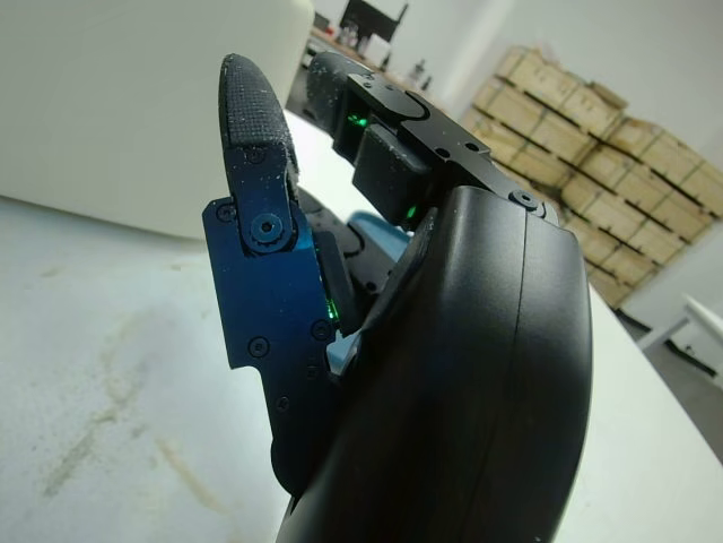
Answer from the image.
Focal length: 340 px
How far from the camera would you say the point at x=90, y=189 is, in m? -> It's roughly 0.199m from the lens.
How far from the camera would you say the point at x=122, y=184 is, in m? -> It's roughly 0.203m from the lens.
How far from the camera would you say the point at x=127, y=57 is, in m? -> It's roughly 0.163m from the lens.
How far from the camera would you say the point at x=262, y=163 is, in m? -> It's roughly 0.071m from the lens.
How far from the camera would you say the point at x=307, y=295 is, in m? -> It's roughly 0.070m from the lens.
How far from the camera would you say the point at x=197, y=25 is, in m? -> It's roughly 0.162m from the lens.
